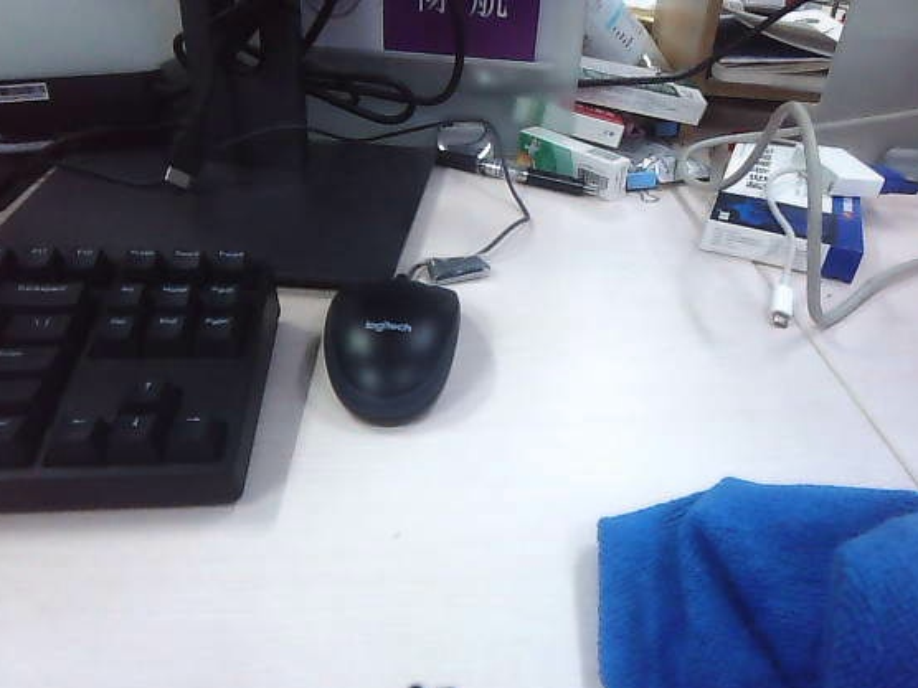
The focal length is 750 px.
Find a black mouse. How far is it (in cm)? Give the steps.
Pixel: (393, 345)
Opposite edges: (325, 334), (451, 366)
Size in the image = √((451 - 325)² + (366 - 334)²) = 130 px
Physical size ≈ 5.7 cm
Depth = focal length × physical size / size in the image = 750 × 5.7 / 130 = 32.9 cm
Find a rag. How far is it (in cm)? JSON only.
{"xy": [804, 634], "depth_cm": 22.2}
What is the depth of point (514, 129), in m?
0.59
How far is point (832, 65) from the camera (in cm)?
58.4
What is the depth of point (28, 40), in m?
0.53
